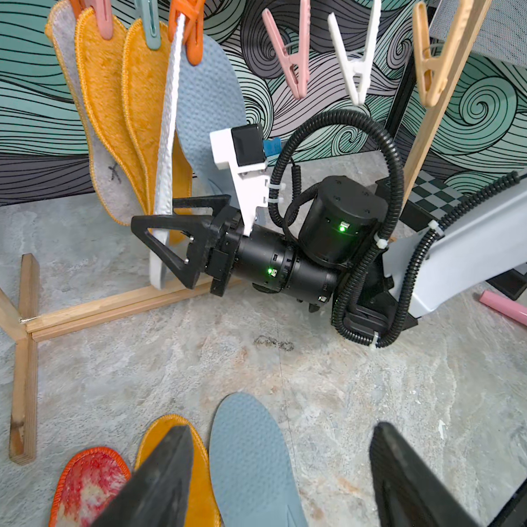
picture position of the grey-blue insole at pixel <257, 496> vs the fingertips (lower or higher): lower
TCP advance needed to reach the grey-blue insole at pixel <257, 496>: 10 centimeters
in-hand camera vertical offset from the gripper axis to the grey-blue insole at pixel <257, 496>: 23 centimeters down
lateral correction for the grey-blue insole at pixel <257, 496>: left
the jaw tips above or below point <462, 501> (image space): above
